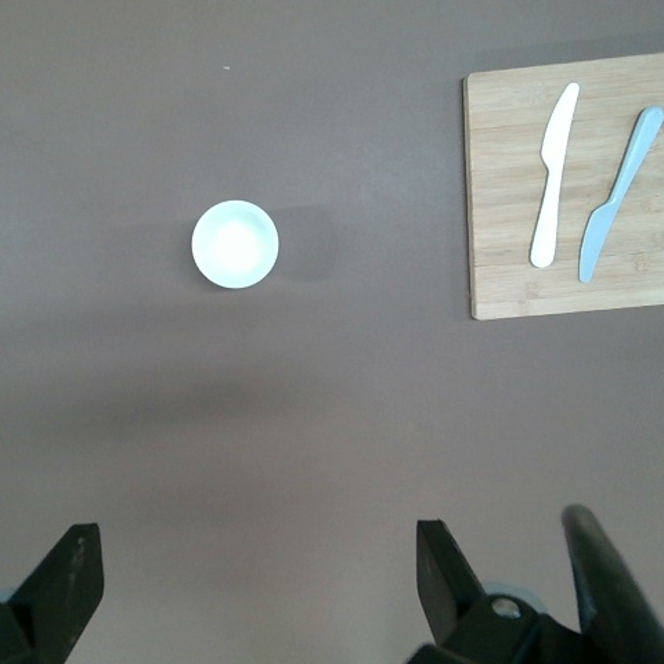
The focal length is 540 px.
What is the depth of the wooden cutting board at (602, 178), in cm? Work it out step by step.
Real span: about 23.9 cm
Endpoints: (592, 61), (613, 307)
Span in the image = sqrt((613 - 592)^2 + (307 - 61)^2) = 247 px
Depth = focal length * real span / span in the image = 540 * 23.9 / 247 = 52.3 cm
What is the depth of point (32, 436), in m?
0.592
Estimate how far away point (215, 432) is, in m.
0.587
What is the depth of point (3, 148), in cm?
53.5
